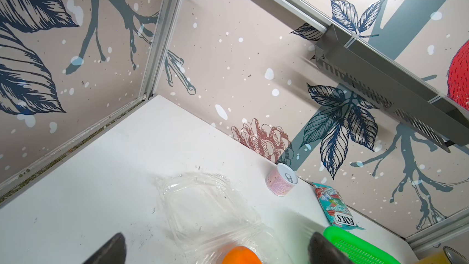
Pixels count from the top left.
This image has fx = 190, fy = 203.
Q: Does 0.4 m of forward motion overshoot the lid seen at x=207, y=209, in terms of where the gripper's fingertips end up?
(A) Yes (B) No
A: A
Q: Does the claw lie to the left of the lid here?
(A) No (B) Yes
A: A
